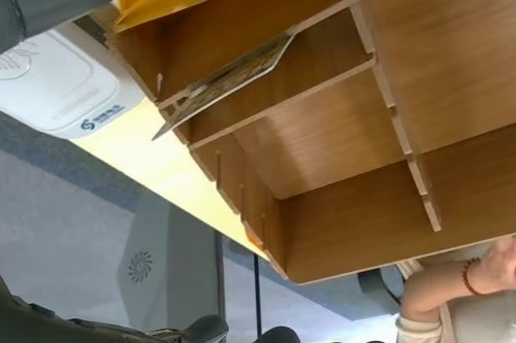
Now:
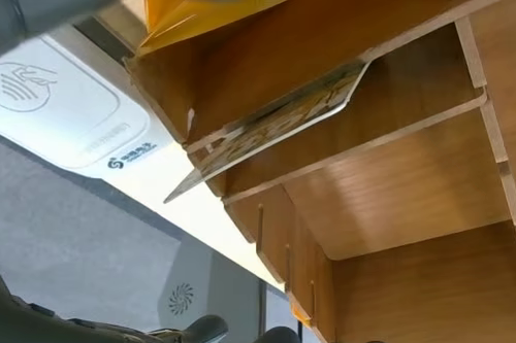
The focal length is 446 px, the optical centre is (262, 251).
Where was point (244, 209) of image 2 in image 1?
[205, 154]
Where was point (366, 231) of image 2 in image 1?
[304, 172]
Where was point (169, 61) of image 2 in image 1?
[140, 35]
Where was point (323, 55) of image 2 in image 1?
[260, 29]
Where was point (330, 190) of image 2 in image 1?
[273, 138]
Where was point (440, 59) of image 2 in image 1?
[347, 31]
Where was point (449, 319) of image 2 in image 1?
[370, 237]
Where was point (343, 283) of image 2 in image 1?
[288, 217]
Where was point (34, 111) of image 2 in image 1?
[16, 79]
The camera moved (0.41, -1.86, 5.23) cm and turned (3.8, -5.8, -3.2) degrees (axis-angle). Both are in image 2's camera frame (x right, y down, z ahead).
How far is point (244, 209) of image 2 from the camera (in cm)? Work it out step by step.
In image 1: (205, 154)
Lens distortion: small
With the camera's turn undone = (205, 154) rotated by (-3.8, 5.8, 3.2) degrees = (255, 183)
Shift in y = 183 - 209 = -26 px
Pixels from centre = 183 - 251 = -68 px
Depth = (focal length * move down - pixels from centre * move ahead) / shift = (446 * (-1.86) - (-68) * 5.23) / (-26) = (-829.56 - (-355.64)) / (-26) = -473.92 / (-26) = 18.2 cm
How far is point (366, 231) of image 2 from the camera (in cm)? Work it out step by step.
In image 1: (304, 172)
Lens distortion: small
With the camera's turn undone = (304, 172) rotated by (-3.8, 5.8, 3.2) degrees = (353, 205)
Shift in y = 205 - 231 = -26 px
Pixels from centre = 205 - 251 = -46 px
Depth = (focal length * move down - pixels from centre * move ahead) / shift = (446 * (-1.86) - (-46) * 5.23) / (-26) = (-829.56 - (-240.58)) / (-26) = -588.98 / (-26) = 22.7 cm
